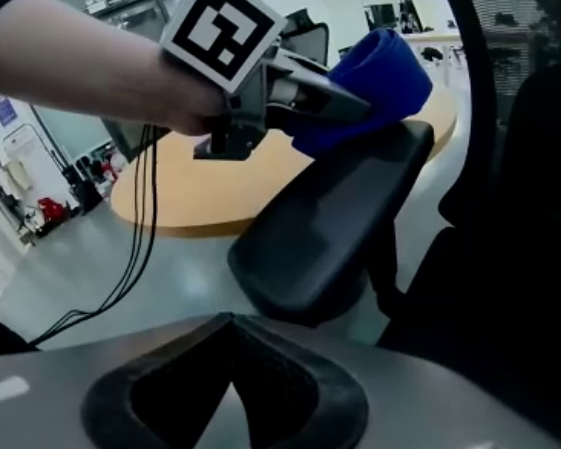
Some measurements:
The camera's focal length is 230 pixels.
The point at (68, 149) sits 2.564m from the camera.
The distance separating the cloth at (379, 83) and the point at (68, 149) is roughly 4.263m.
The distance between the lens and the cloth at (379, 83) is 0.184m.
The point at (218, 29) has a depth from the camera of 0.114m.
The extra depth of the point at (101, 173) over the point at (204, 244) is 1.342m.
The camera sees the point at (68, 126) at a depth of 2.448m.
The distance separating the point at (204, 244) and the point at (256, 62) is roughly 1.578m.
